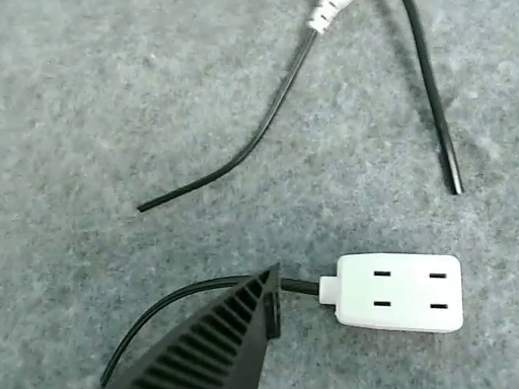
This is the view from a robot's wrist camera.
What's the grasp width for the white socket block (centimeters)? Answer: About 3.0cm
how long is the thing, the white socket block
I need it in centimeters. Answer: About 5.7cm
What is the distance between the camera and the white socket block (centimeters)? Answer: About 18.1cm
